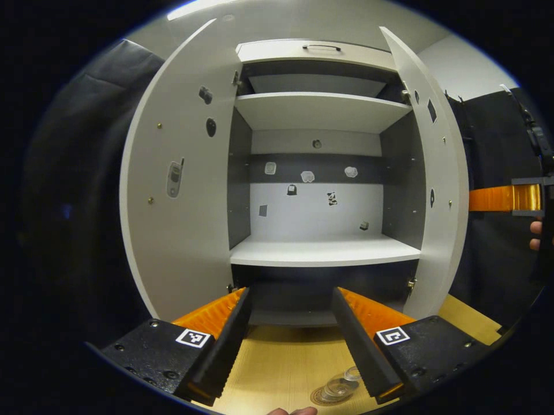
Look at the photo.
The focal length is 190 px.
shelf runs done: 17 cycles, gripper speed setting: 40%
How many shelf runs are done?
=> 17 cycles
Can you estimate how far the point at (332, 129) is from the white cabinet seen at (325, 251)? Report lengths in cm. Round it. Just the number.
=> 50
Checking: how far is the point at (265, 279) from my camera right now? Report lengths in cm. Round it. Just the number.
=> 63
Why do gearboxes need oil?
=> Oil cuts friction and wear between the gear teeth and helps carry heat away.
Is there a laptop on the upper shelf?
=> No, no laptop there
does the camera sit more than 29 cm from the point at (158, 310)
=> Nope
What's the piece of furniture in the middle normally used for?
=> Storing things
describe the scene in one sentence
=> A fisheye view of an open, empty-shelved cabinet with stickers on its doors and back panel, with black and orange gripper fingers in the foreground.
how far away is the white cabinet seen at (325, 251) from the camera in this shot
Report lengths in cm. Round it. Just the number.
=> 46
